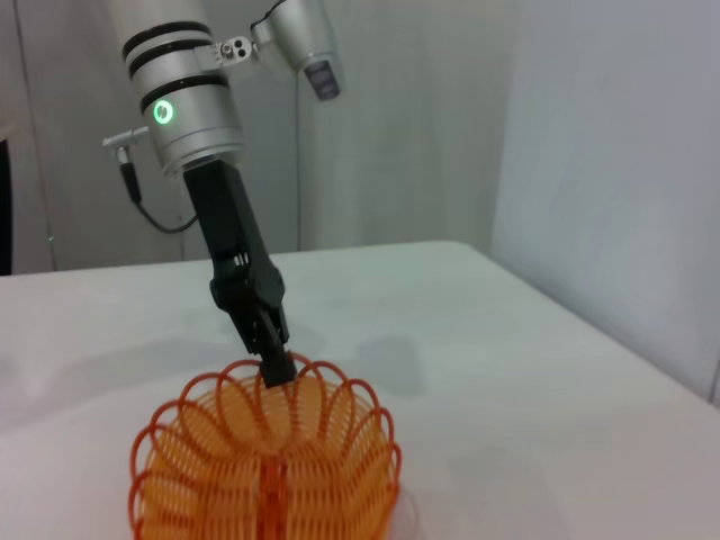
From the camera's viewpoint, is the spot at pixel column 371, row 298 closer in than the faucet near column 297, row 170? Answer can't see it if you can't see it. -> can't see it
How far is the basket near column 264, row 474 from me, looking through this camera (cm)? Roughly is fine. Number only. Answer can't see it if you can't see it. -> 41
